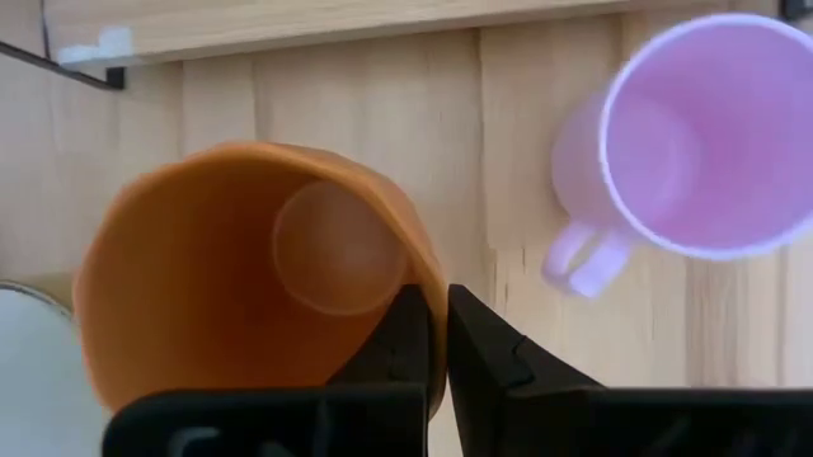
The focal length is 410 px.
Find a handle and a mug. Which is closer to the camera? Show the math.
Handle: at (586, 279), depth ≈ 16.5 cm
Mug: at (681, 156), depth ≈ 22.7 cm
Compare the depths: 16.5 < 22.7
Closer: handle
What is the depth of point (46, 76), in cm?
26.5
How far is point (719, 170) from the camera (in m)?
0.204
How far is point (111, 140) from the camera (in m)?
0.263
